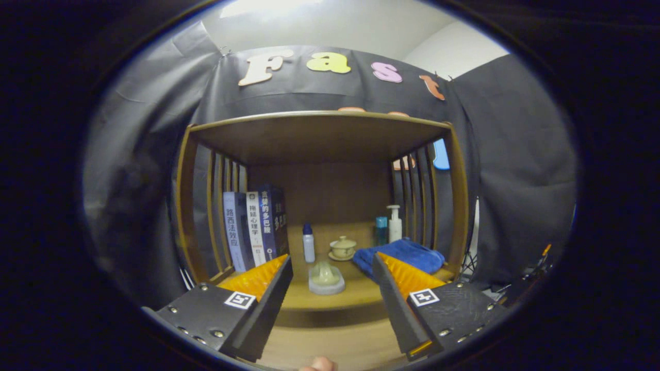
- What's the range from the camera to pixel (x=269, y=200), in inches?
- around 16.0 in
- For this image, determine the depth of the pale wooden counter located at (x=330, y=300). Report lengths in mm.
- around 258 mm
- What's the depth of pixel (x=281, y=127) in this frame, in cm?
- around 28.2 cm
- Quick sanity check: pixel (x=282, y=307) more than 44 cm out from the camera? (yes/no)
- no
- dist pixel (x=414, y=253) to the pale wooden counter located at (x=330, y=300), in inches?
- around 9.2 in
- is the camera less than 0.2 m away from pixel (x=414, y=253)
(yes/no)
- no
